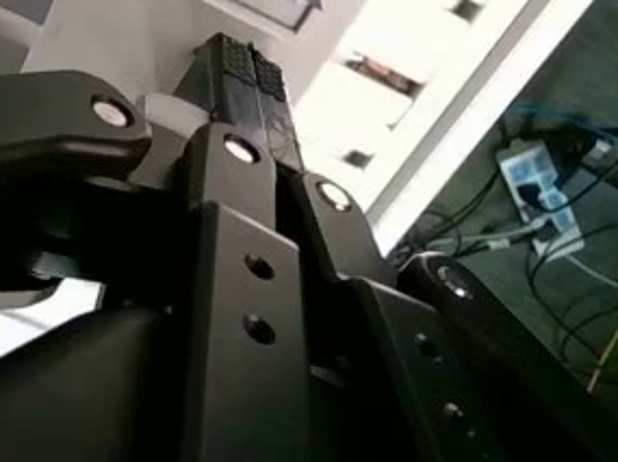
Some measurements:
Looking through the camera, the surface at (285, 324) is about 90 mm away.
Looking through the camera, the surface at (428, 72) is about 362 mm away.
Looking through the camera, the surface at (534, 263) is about 1544 mm away.
